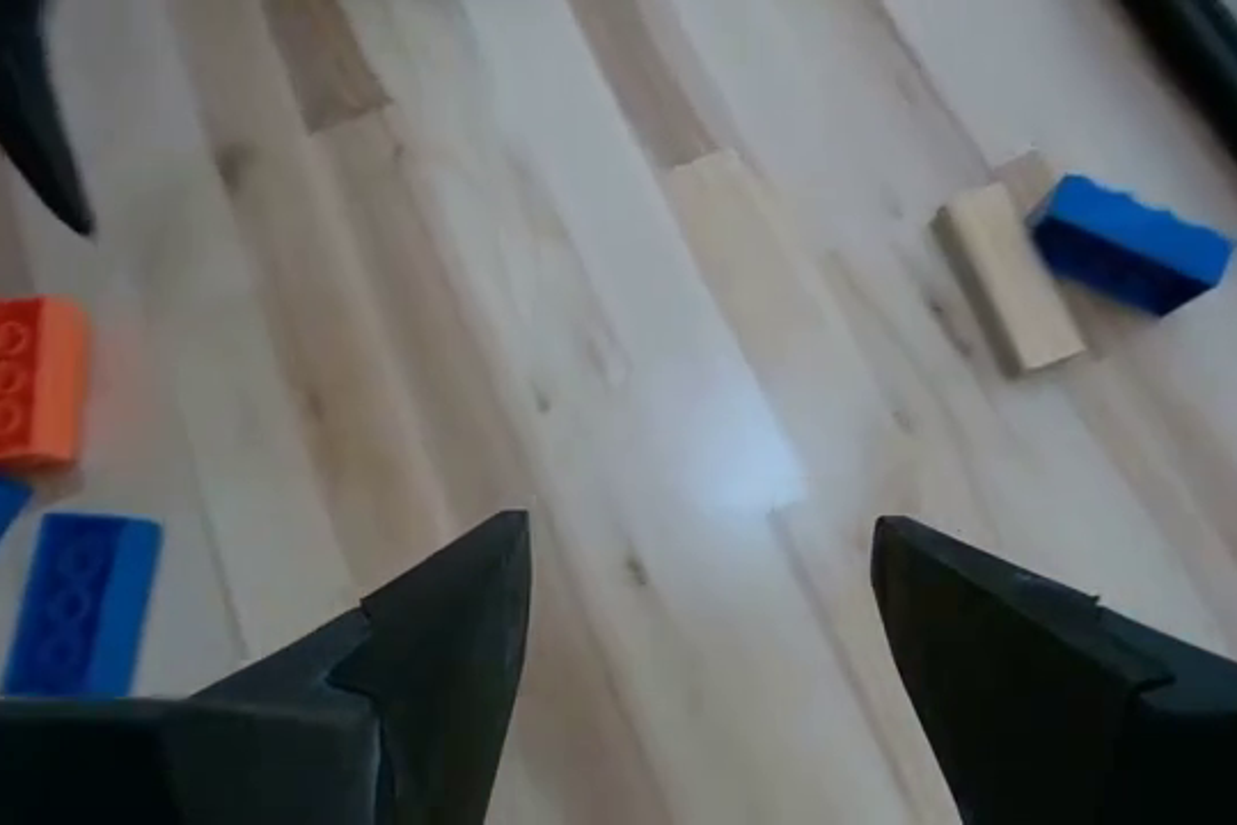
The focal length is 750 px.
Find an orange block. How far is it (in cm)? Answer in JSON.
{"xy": [24, 370], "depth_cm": 28.5}
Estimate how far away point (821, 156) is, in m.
0.318
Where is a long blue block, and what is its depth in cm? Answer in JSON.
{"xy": [1119, 244], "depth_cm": 27.1}
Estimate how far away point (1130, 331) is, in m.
0.294
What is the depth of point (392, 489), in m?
0.289
